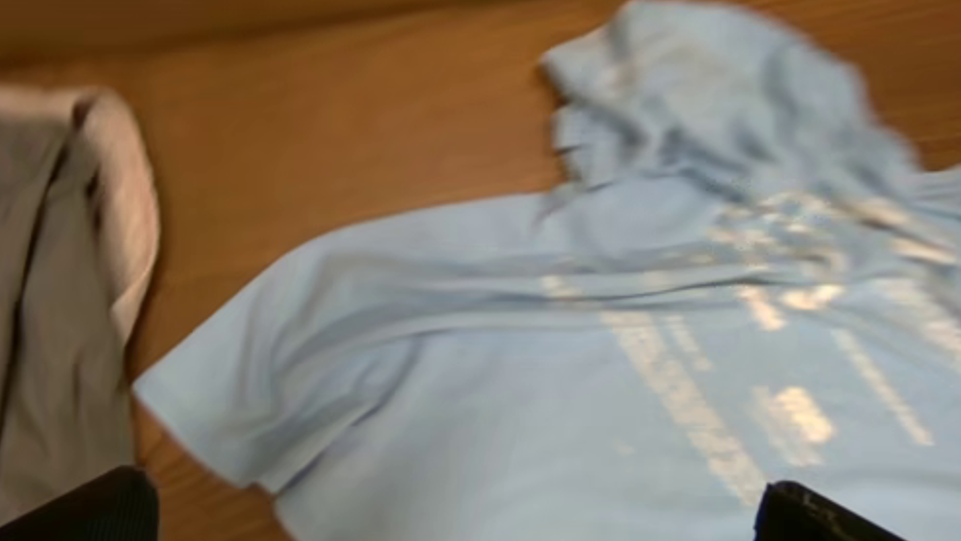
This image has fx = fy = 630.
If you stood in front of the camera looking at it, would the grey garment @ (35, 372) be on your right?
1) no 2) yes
2
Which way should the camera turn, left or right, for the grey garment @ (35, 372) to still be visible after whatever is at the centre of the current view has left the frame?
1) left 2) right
1
